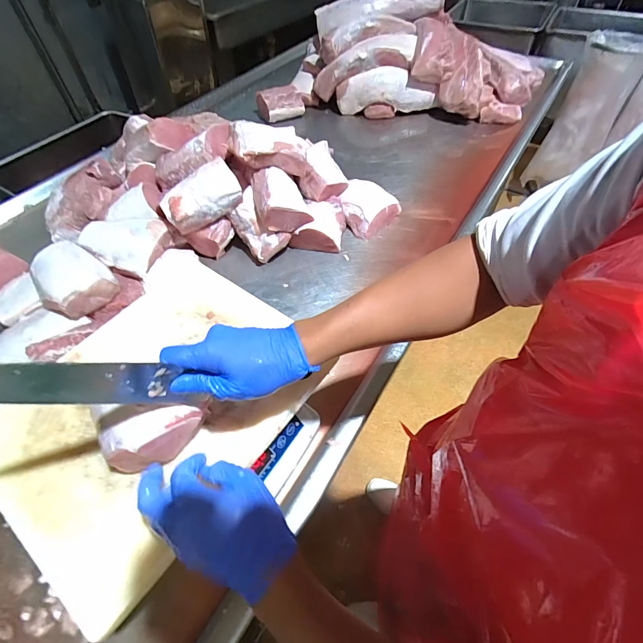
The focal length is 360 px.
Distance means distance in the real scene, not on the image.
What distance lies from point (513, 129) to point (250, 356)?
139.1 cm

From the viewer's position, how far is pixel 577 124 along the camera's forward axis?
1923 mm

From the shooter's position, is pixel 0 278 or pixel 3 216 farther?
pixel 3 216

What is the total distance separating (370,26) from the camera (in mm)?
1242

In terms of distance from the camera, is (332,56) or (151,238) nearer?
(151,238)

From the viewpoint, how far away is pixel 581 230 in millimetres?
262

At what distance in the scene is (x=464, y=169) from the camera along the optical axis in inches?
47.28

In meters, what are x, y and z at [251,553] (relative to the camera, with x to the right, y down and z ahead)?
(-0.058, 0.189, 0.292)

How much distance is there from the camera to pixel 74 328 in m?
0.658

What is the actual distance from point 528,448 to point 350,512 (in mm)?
1202

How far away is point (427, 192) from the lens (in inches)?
39.58

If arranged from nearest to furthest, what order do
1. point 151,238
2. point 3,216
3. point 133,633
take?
point 133,633 < point 151,238 < point 3,216

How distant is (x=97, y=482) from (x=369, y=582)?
1.045m

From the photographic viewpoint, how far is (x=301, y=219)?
0.804 m

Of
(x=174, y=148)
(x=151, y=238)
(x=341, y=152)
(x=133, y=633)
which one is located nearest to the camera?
(x=133, y=633)

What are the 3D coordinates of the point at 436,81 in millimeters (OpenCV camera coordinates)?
(392, -814, 1213)

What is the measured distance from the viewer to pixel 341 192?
2.954 ft

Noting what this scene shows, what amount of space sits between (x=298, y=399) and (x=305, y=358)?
114 millimetres

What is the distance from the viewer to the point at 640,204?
0.204m

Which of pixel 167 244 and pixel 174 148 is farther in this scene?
pixel 174 148

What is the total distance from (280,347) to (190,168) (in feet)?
2.243

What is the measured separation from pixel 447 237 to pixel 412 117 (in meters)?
0.660

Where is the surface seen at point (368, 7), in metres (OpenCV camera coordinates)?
(0.168, -1.118, 1.273)
